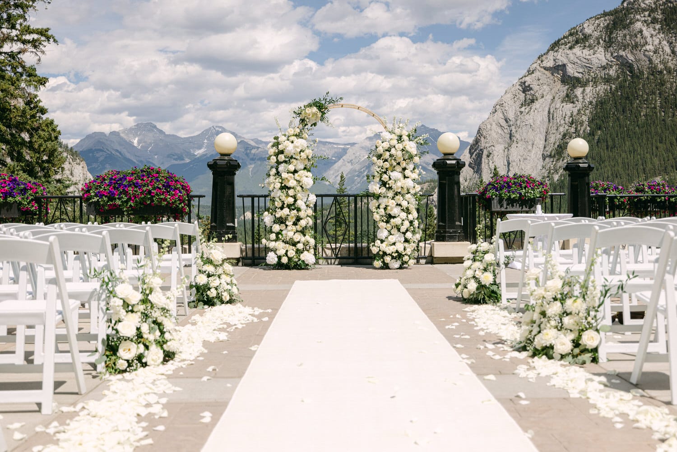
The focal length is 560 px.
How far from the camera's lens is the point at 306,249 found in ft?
30.1

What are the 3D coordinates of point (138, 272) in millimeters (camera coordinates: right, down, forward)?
(-1663, 391, 4648)

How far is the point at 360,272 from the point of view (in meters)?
8.84

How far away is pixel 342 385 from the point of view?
3248 mm

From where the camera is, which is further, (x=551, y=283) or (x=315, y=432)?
(x=551, y=283)

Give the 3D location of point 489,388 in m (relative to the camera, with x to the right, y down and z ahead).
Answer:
(0.86, 0.92, 3.18)

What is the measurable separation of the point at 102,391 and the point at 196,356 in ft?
2.69

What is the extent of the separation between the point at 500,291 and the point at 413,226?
341 cm

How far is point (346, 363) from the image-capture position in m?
3.70

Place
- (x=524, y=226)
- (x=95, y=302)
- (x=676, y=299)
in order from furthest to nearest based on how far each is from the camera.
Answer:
(x=524, y=226) → (x=95, y=302) → (x=676, y=299)

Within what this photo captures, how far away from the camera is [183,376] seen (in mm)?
3459

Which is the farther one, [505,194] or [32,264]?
[505,194]

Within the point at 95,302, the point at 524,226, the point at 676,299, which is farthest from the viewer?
the point at 524,226

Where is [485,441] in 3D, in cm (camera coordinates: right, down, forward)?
(64, 94, 243)

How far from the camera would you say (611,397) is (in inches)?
116

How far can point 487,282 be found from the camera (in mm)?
5844

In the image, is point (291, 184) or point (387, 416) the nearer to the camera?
point (387, 416)

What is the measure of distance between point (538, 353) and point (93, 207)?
7456 millimetres

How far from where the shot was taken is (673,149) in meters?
73.9

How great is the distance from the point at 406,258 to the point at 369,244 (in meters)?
0.82

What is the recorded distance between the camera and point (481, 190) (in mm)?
10055

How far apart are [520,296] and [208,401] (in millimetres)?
3307

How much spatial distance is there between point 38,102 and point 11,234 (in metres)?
29.0
